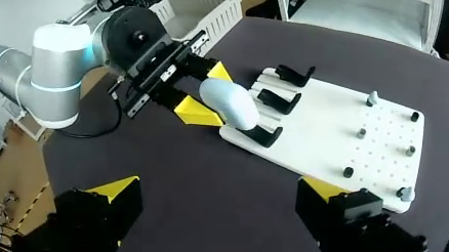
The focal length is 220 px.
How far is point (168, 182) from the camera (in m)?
0.310
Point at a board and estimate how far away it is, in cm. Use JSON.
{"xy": [320, 128], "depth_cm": 28.4}
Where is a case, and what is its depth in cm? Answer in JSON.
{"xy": [230, 102], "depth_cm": 16.6}
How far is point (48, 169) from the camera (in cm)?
41.5
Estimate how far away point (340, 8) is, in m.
1.513
